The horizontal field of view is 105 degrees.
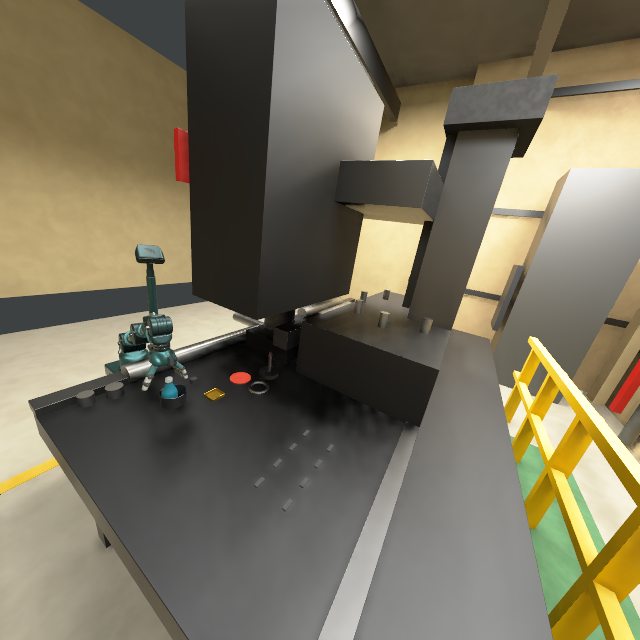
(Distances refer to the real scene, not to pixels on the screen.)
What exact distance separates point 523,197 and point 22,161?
8139 millimetres

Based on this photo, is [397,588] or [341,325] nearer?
[397,588]

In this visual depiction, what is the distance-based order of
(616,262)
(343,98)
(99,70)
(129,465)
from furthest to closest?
(99,70)
(616,262)
(343,98)
(129,465)

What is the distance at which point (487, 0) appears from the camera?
292.3 cm

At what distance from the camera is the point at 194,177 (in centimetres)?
123.8

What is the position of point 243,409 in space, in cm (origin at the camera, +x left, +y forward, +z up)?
(38.4, 122.8, -44.9)

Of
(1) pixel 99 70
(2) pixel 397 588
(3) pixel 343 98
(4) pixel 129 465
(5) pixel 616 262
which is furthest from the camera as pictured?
(1) pixel 99 70

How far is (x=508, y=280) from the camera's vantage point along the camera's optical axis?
12.662 ft

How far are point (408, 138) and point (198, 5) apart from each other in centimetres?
503.0

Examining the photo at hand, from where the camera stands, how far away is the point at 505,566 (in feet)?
2.477

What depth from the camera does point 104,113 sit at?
4.601 meters

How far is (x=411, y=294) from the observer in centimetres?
191.3

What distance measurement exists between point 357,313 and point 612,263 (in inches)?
138.58

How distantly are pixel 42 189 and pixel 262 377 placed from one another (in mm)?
5837

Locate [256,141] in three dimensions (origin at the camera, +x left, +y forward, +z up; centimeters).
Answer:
(26.0, 100.2, 73.1)

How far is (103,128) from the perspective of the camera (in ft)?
15.246

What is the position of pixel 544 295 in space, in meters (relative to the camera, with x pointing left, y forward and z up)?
(-3.080, 3.358, 0.336)

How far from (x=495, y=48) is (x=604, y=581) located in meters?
5.818

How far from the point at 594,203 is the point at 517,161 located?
1479 mm

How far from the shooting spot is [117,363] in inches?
63.91

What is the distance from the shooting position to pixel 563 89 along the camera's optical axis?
347.2cm

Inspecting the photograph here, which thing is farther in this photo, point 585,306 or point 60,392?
point 585,306
